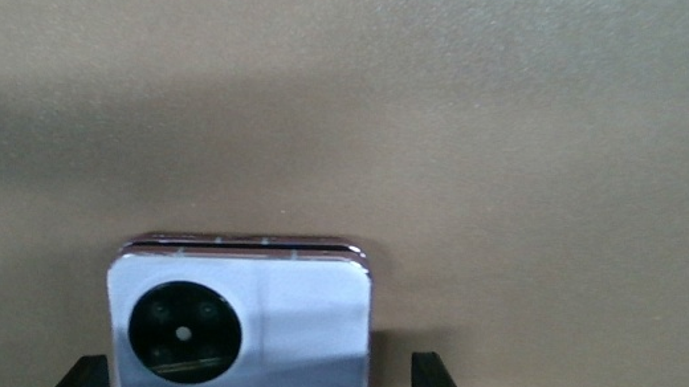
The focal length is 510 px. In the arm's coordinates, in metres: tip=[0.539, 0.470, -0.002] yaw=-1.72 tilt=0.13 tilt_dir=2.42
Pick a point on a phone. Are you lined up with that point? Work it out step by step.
Phone: at (245, 339)
Spot straight below the gripper: (261, 362)
Error right in the picture ≈ 0.000 m
Error up in the picture ≈ 0.021 m
Picture right, in the arm's axes = (cos(yaw), sin(yaw)) = (cos(-1.72), sin(-1.72)) = (-0.149, -0.989)
Picture up, in the arm's axes = (-sin(yaw), cos(yaw)) = (0.989, -0.149)
Move = error right × picture right + error up × picture up = 0.000 × (-0.149, -0.989) + 0.021 × (0.989, -0.149) = (0.021, -0.003) m
Target = tip + move = (0.539, 0.470) + (0.021, -0.003) = (0.560, 0.467) m
Length of the move = √(0.021² + (-0.003)²) = 0.021 m
Lined up (within 0.02 m)? 0.021 ≥ 0.02, so no
